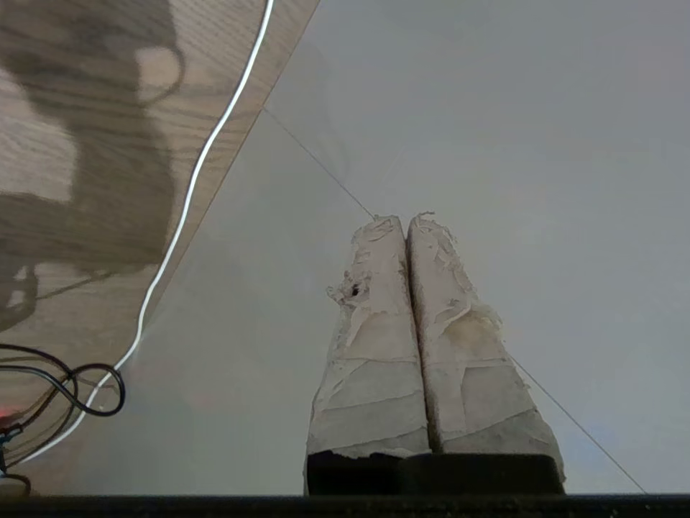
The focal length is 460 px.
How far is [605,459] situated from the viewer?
13.19 inches

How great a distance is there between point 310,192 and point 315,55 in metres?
0.185

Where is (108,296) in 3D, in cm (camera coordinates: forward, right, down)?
(71.8, -36.2, 5.8)

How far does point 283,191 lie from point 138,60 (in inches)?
8.69

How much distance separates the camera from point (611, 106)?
0.361 meters

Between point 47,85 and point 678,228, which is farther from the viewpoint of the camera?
point 47,85

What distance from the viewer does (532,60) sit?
16.05 inches

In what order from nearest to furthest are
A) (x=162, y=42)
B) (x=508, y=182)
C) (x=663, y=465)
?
(x=663, y=465)
(x=508, y=182)
(x=162, y=42)

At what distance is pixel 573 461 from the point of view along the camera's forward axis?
34.9cm

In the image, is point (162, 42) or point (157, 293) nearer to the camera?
point (162, 42)

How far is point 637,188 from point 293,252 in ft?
1.237

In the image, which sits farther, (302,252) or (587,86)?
(302,252)

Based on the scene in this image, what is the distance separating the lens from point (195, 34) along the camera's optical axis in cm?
55.2

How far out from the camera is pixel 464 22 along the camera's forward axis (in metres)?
0.458

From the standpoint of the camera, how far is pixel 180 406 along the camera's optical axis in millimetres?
695

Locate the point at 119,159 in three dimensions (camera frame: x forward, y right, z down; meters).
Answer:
(0.596, -0.287, -0.127)

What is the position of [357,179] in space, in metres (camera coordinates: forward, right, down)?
(0.526, 0.014, -0.090)

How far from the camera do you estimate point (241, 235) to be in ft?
2.133

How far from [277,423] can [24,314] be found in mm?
391

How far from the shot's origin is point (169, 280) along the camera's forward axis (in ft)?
2.477

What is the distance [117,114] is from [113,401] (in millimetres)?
503

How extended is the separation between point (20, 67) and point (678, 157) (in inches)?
23.87

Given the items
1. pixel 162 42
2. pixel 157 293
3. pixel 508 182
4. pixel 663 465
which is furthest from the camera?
pixel 157 293
